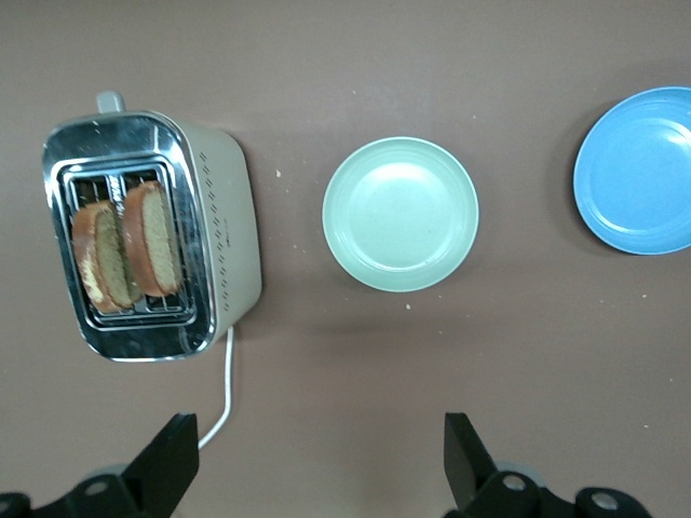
Measured left/right from the fingertips, the toaster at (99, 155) sits 8.9 in to the left.
Relative to the camera, the toaster sits at a depth of 15.5 in.
Along the tool axis, the slice at (147, 226) sits beyond the tool tip by 8.3 in.
The remaining forward travel before the fingers are even with the mint-green plate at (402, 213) is 15.7 in.
Pointing the TCP at the mint-green plate means moving it in the image up.
To aim directly at the toaster, the end effector must shift, in its own camera frame, up.
